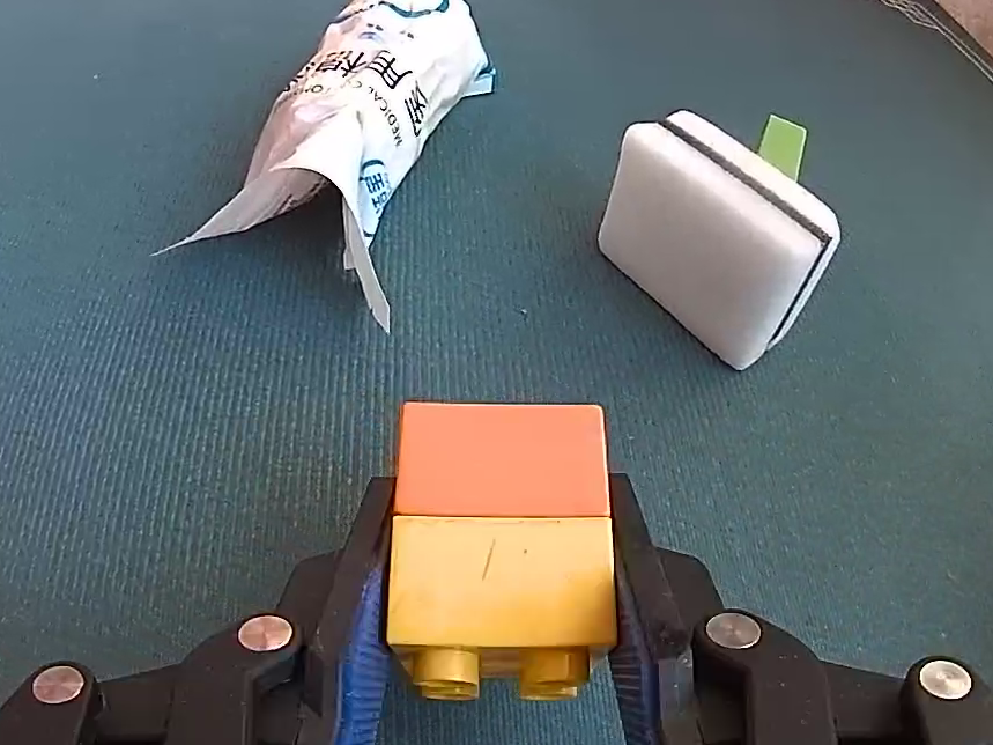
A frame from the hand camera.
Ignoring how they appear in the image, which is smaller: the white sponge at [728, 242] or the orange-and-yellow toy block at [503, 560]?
The orange-and-yellow toy block.

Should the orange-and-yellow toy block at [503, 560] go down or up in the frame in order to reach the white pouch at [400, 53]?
Up.

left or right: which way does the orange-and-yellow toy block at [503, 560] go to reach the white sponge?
Right.

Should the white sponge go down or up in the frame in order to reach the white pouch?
Up.

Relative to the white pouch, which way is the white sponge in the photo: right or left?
Right.

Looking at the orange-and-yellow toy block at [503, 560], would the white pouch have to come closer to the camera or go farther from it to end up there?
Closer.

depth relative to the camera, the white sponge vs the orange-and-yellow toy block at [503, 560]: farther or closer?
Farther.

